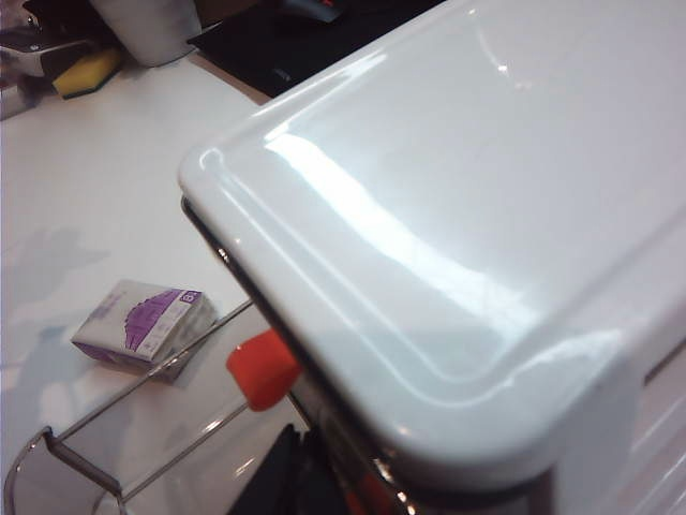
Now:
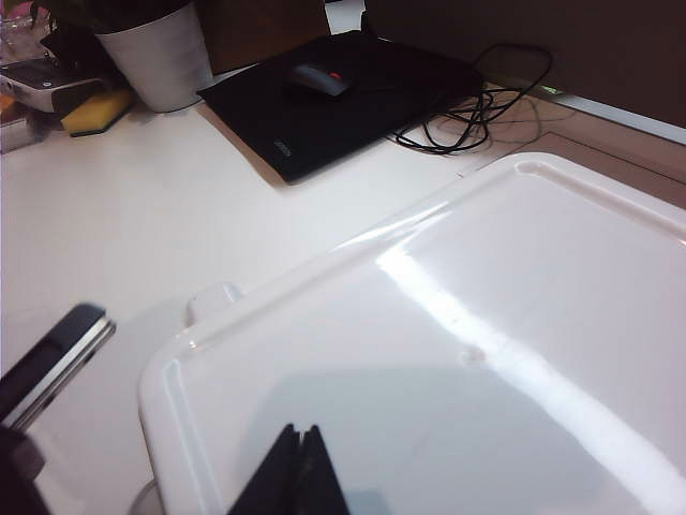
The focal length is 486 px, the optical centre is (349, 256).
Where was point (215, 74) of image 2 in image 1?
[204, 25]
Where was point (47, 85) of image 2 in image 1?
[35, 48]
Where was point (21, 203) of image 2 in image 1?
[22, 161]
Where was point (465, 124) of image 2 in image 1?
hidden
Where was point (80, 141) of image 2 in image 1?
[74, 102]
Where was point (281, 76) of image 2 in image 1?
[272, 15]
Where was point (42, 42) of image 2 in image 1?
[24, 6]
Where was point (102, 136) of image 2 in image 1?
[95, 95]
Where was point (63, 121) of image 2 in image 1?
[55, 83]
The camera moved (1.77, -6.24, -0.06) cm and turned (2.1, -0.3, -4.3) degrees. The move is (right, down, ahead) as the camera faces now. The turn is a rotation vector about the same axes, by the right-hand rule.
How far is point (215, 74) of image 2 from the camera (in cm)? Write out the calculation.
In image 1: (204, 25)
Lens distortion: small
Without the rotation = (204, 25) rotated by (-2.1, 0.3, 4.3) degrees = (226, 37)
Parallax in y = 37 - 74 = -37 px
Pixels from centre = 37 - 256 = -219 px
Depth = (focal length * move down - pixels from centre * move ahead) / parallax = (486 * (-6.24) - (-219) * (-0.06)) / (-37) = (-3032.64 - 13.14) / (-37) = -3045.78 / (-37) = 82.3 cm
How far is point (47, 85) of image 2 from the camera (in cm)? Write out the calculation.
In image 1: (35, 48)
Lens distortion: small
Without the rotation = (35, 48) rotated by (-2.1, 0.3, 4.3) degrees = (59, 47)
Parallax in y = 47 - 85 = -38 px
Pixels from centre = 47 - 256 = -209 px
Depth = (focal length * move down - pixels from centre * move ahead) / parallax = (486 * (-6.24) - (-209) * (-0.06)) / (-38) = (-3032.64 - 12.54) / (-38) = -3045.18 / (-38) = 80.1 cm
